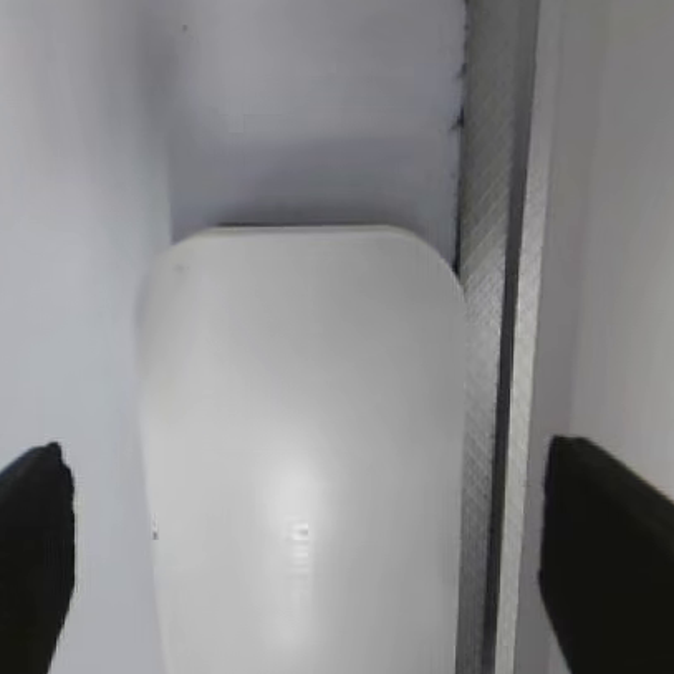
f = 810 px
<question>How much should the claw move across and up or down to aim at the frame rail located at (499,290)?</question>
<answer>Shift 1.7 inches right and 0.3 inches up.</answer>
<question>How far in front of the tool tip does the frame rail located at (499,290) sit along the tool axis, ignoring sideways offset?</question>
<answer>Roughly 2.3 inches ahead of the tips.</answer>
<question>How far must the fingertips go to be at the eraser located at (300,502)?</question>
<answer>Estimated at 2.8 inches.</answer>
